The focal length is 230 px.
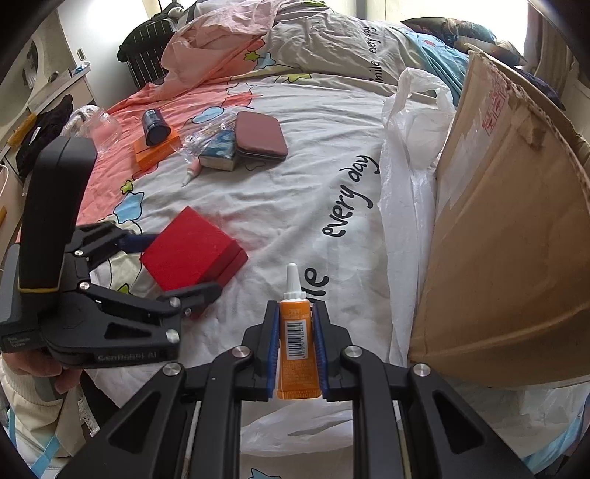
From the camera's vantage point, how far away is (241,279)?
18.0 cm

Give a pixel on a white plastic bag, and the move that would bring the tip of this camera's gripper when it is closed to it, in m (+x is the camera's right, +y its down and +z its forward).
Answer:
(413, 147), offset (0.140, -0.161, 0.095)

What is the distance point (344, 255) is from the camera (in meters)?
0.183

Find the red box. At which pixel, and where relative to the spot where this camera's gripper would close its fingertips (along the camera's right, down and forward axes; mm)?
(188, 247), offset (-85, -40, 35)

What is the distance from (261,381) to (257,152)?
220 mm

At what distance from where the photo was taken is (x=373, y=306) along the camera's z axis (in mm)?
163

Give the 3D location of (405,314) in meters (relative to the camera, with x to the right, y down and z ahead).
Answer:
(0.082, 0.046, 0.150)

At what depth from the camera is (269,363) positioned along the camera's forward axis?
0.075 m

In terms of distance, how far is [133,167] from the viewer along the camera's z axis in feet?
0.946

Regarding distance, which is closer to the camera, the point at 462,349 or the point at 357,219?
the point at 462,349

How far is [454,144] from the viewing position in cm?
14.4

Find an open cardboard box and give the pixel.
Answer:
(509, 240)

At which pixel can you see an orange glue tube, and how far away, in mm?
(295, 346), 108 mm

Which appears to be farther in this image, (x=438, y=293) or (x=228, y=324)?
(x=228, y=324)

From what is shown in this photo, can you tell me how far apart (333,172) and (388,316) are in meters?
0.153

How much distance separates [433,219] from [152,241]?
26.2cm

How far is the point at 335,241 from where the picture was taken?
0.619 ft

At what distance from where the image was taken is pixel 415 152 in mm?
223

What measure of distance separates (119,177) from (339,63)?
479mm

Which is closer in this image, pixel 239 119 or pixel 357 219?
pixel 357 219

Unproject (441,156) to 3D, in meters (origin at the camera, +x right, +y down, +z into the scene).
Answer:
(0.159, -0.104, 0.193)
